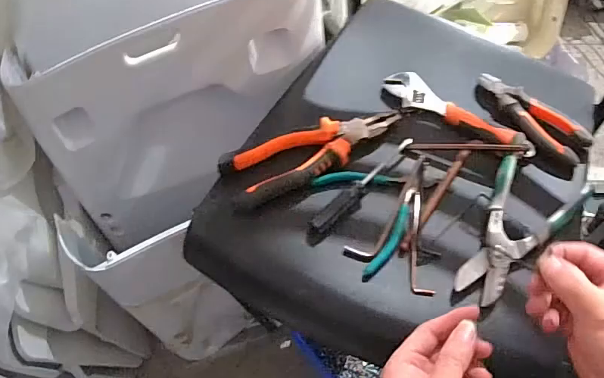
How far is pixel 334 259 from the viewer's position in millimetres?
445

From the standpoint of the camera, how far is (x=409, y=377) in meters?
0.29

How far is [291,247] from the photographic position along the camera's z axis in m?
0.46

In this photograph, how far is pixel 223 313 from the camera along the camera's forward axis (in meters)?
0.80

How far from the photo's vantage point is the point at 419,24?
572 mm

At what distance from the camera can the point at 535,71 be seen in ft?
1.71

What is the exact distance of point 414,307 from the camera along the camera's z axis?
16.18 inches
